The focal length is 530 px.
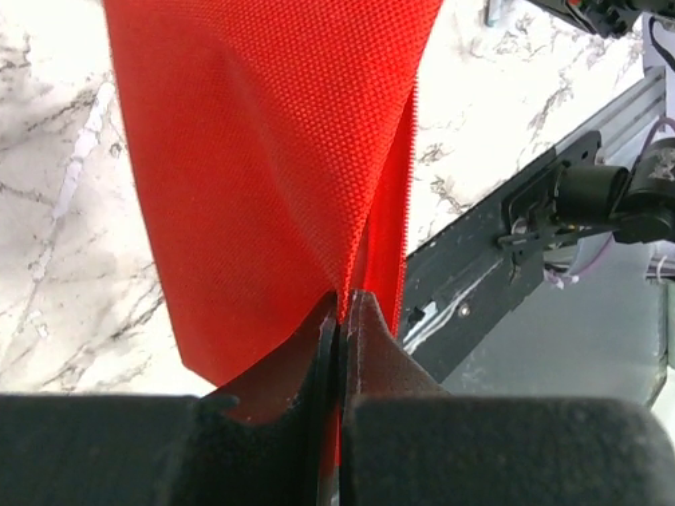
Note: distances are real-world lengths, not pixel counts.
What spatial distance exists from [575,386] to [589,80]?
374mm

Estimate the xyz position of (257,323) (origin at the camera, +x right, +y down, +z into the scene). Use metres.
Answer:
(-0.024, 0.021, 0.163)

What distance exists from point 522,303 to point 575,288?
4.87 inches

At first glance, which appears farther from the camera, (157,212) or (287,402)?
(157,212)

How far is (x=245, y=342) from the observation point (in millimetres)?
172

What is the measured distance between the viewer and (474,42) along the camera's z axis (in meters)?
0.399

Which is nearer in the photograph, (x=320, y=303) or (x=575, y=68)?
(x=320, y=303)

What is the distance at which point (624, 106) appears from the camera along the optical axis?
61.3 cm

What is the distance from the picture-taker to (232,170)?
0.466ft

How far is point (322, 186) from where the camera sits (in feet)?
0.368

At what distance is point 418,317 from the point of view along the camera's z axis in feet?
1.351

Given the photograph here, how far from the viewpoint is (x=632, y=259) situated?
28.26 inches

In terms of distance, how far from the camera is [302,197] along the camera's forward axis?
0.118 meters

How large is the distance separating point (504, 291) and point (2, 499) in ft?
1.618

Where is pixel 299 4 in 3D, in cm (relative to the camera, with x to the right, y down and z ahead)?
(-0.8, -5.3, 11.1)

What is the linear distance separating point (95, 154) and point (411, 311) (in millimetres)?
253

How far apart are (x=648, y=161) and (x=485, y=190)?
144 mm

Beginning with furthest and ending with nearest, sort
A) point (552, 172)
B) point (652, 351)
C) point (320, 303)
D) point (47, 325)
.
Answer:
point (652, 351)
point (552, 172)
point (47, 325)
point (320, 303)

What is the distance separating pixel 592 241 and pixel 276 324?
1.842ft

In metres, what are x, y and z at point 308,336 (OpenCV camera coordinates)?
(-0.006, 0.017, 0.106)

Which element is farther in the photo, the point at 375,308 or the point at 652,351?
the point at 652,351

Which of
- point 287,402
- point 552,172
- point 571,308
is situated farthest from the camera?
point 571,308

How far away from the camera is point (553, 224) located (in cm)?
51.4
